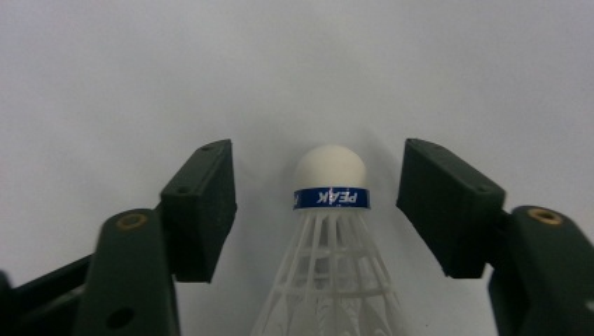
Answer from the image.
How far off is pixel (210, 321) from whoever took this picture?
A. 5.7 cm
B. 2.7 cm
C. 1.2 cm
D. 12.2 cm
D.
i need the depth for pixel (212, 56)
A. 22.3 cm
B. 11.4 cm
B.
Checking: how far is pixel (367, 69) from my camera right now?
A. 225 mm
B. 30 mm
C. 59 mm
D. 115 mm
D.
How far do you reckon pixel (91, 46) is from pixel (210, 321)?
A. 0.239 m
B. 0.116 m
B.
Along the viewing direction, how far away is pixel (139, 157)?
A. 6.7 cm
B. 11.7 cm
B.
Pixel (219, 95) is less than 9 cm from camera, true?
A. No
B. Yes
A.
